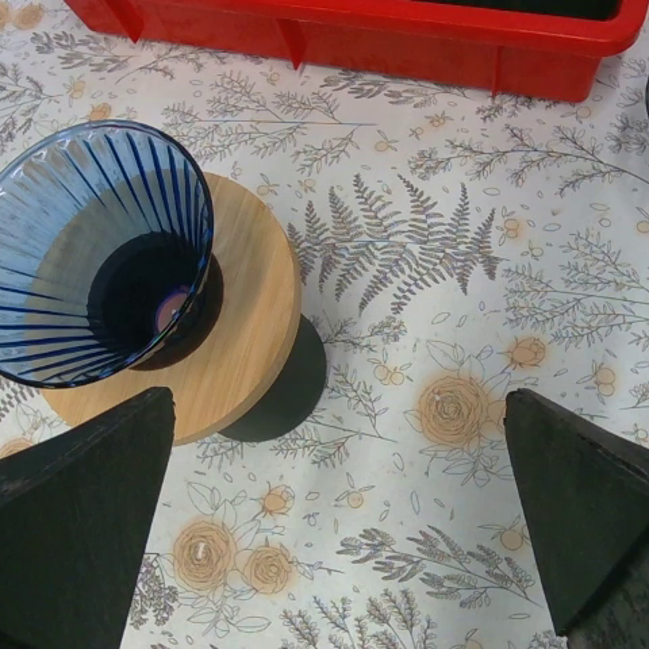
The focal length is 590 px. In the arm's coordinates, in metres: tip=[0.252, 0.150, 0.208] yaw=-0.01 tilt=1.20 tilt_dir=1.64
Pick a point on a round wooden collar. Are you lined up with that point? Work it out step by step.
Round wooden collar: pixel (222, 377)
Where the gripper would land if lowered straight down: (413, 469)
Gap right in the image ≈ -0.058 m
Gap up in the image ≈ 0.023 m
Image right, in the arm's axes = (cos(yaw), sin(yaw)) = (cos(-0.01), sin(-0.01)) = (1.000, -0.010)
Image up, in the arm's axes = (-sin(yaw), cos(yaw)) = (0.010, 1.000)
Move = gap right × image right + gap up × image up = -0.058 × (1.000, -0.010) + 0.023 × (0.010, 1.000) = (-0.058, 0.024) m
Goal = tip + move = (0.252, 0.150) + (-0.058, 0.024) = (0.194, 0.174) m
Length of the move = √((-0.058)² + 0.024²) = 0.063 m
Lined up (within 0.02 m)? 0.063 ≥ 0.02, so no
